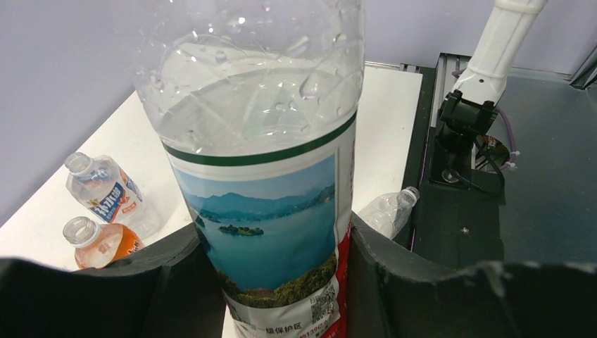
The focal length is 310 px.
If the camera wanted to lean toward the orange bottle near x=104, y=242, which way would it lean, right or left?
Left.
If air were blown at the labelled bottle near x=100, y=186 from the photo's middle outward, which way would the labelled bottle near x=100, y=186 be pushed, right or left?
Left.
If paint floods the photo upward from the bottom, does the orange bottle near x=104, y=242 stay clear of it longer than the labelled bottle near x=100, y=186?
No.
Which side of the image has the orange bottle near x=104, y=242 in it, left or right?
Left.
